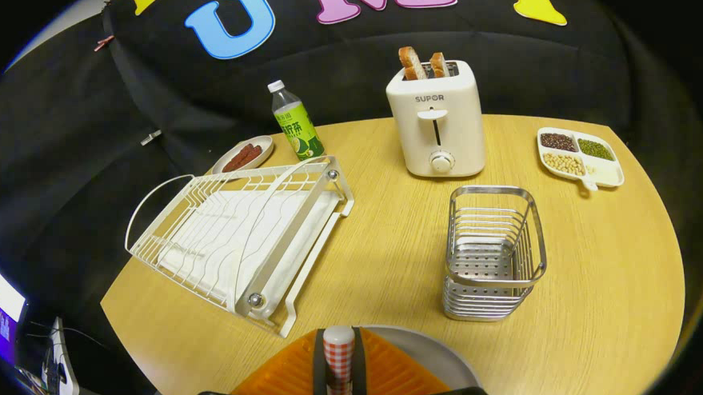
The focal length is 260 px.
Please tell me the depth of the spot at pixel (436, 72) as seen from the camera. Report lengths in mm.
324
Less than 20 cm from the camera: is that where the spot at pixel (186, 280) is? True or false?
False.
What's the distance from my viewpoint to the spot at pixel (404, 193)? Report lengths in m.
0.385
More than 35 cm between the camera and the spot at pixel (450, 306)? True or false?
False.
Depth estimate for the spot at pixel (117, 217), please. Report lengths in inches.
29.2
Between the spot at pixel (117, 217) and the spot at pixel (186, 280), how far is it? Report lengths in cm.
74.9
